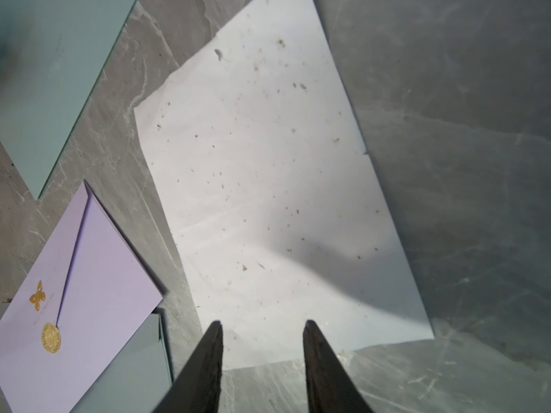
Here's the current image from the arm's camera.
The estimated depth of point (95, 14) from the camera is 157 millimeters.
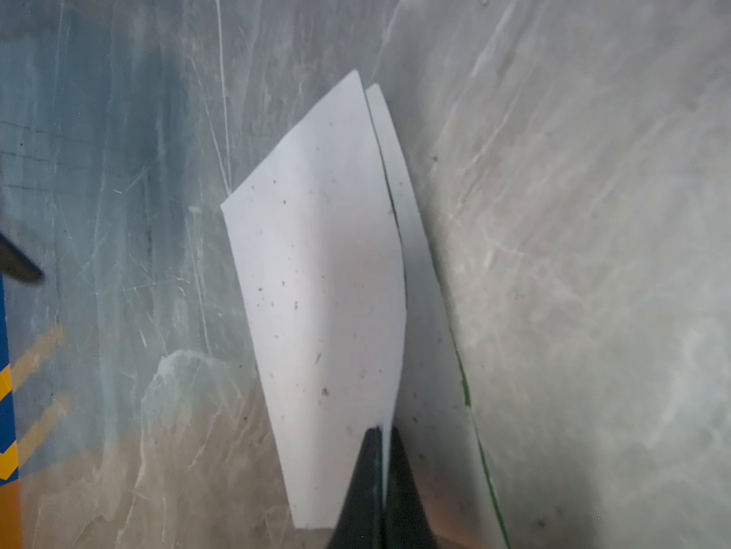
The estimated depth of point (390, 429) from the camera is 97 millimeters.
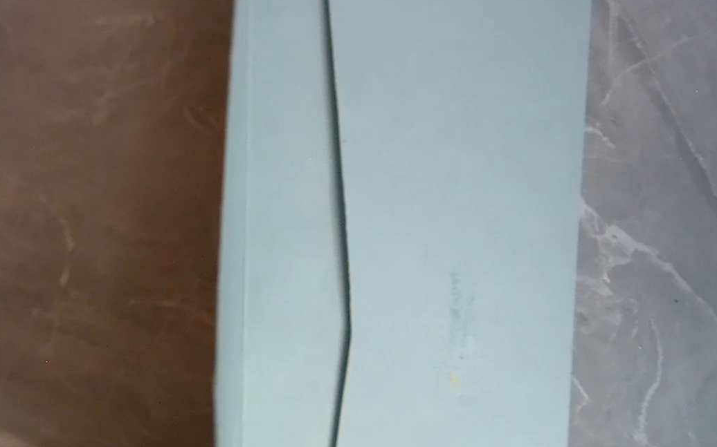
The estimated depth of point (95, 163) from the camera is 86 millimeters.
